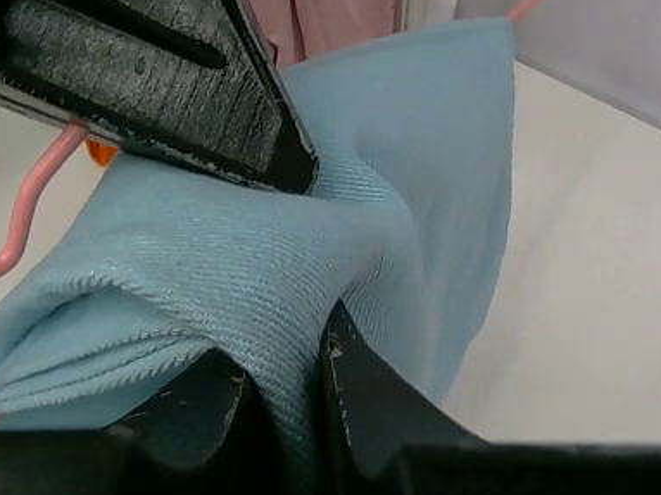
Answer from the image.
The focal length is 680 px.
farther from camera: the spot at (651, 397) than the spot at (226, 369)? True or false?
=> true
I wonder if the spot at (527, 45) is further away from the camera than the spot at (2, 330). True or false?
=> true
How far from the camera would you say the spot at (173, 207) is? Reply in plain English.
=> Its depth is about 12.8 cm.
The spot at (437, 4) is less than 100 cm from camera, true? True or false?
=> true
Is the spot at (591, 414) out past 25 cm from the camera? True or false?
=> true
How far apart, point to point, are the spot at (437, 4) and the spot at (226, 369)? Reply in plain English.
=> About 64.2 cm.
